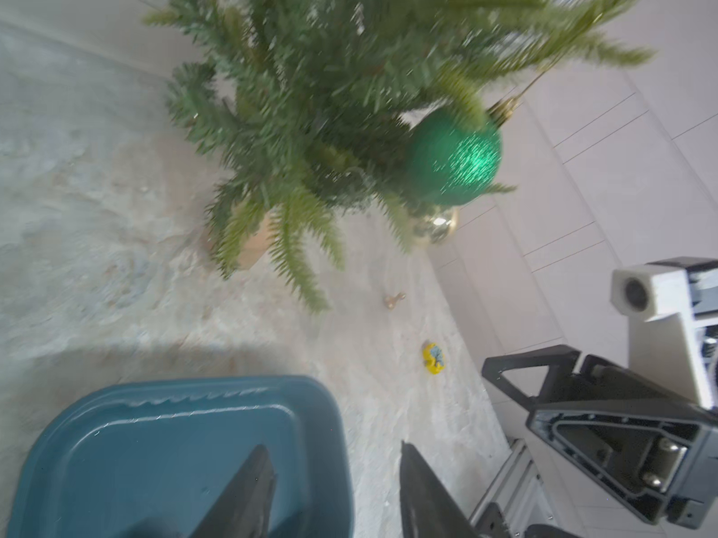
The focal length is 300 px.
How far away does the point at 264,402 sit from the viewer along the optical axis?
0.324m

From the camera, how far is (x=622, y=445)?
0.622 ft

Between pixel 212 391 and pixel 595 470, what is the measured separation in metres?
0.282

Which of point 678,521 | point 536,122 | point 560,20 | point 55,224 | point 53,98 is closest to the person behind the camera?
point 560,20

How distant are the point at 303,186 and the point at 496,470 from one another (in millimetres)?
628

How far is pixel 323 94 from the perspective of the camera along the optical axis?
8.20 inches

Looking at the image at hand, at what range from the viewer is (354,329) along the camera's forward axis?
0.471 meters

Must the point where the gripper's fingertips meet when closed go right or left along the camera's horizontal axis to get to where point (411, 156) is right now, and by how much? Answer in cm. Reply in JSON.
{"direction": "right", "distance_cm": 4.0}

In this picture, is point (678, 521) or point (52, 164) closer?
point (678, 521)

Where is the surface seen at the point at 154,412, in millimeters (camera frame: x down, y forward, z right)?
(120, 251, -184)

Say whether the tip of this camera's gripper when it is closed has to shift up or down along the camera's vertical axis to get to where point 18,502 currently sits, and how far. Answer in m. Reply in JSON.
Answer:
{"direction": "down", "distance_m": 0.068}

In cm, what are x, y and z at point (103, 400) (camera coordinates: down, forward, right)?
(8.4, 18.9, -17.5)

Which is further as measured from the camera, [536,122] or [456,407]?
[536,122]

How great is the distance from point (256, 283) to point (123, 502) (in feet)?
0.762

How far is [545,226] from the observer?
2.140ft

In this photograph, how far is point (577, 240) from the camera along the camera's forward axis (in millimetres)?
622

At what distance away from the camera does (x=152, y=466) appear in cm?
23.6

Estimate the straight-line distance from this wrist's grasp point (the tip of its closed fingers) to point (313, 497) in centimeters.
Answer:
27.9

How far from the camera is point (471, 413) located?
600mm

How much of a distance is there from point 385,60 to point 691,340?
255 millimetres

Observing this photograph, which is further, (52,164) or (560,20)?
(52,164)

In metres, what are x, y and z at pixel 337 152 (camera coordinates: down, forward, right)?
(-0.080, 0.224, -0.017)

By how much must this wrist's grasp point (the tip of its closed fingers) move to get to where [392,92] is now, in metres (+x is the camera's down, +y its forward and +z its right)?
(-0.144, 0.077, 0.025)

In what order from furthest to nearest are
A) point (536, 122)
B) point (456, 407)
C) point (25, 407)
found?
point (536, 122) → point (456, 407) → point (25, 407)

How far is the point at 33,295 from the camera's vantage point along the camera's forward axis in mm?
229

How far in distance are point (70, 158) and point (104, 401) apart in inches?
9.75

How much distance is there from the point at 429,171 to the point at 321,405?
0.803ft
